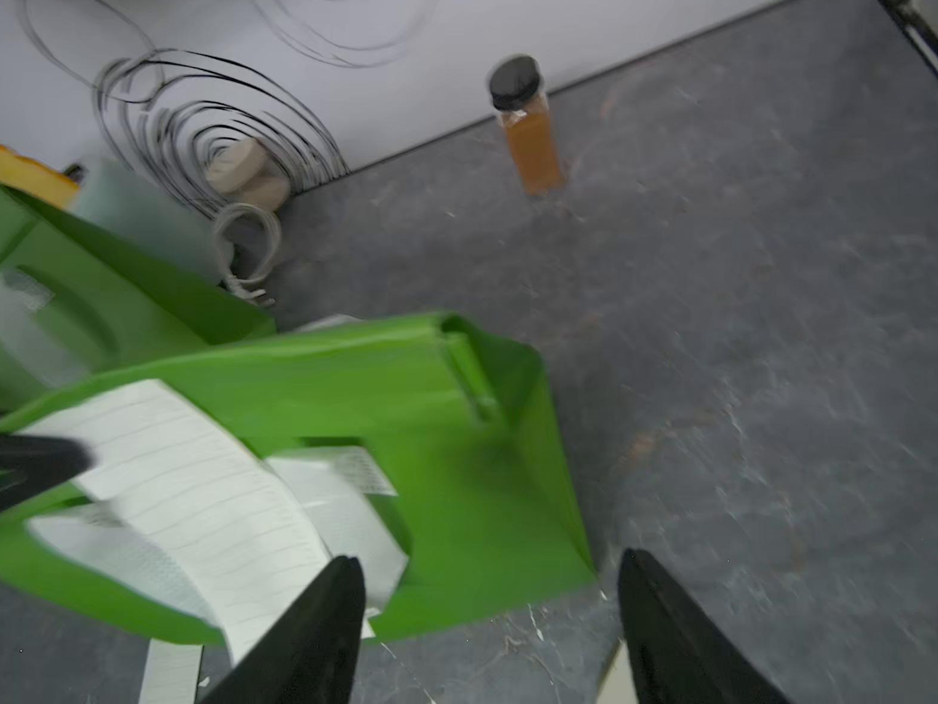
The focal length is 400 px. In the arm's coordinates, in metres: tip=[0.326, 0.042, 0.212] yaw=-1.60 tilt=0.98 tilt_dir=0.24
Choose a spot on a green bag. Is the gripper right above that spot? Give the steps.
Green bag: at (420, 387)
Spot straight below the gripper: (605, 565)
Error right in the image ≈ -0.017 m
Error up in the image ≈ 0.042 m
Image right, in the arm's axes = (cos(yaw), sin(yaw)) = (cos(-1.60), sin(-1.60)) = (-0.029, -1.000)
Image up, in the arm's axes = (-sin(yaw), cos(yaw)) = (1.000, -0.029)
Move = error right × image right + error up × image up = -0.017 × (-0.029, -1.000) + 0.042 × (1.000, -0.029) = (0.042, 0.016) m
Target = tip + move = (0.326, 0.042) + (0.042, 0.016) = (0.368, 0.058) m
Length of the move = √(0.042² + 0.016²) = 0.045 m
Lined up (within 0.02 m)? 0.045 ≥ 0.02, so no
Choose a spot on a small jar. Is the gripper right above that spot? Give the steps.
Small jar: at (516, 81)
Spot straight below the gripper: (605, 565)
Error right in the image ≈ -0.015 m
Error up in the image ≈ 0.317 m
Image right, in the arm's axes = (cos(yaw), sin(yaw)) = (cos(-1.60), sin(-1.60)) = (-0.029, -1.000)
Image up, in the arm's axes = (-sin(yaw), cos(yaw)) = (1.000, -0.029)
Move = error right × image right + error up × image up = -0.015 × (-0.029, -1.000) + 0.317 × (1.000, -0.029) = (0.317, 0.006) m
Target = tip + move = (0.326, 0.042) + (0.317, 0.006) = (0.643, 0.048) m
Length of the move = √(0.317² + 0.006²) = 0.317 m
Lined up (within 0.02 m)? 0.317 ≥ 0.02, so no
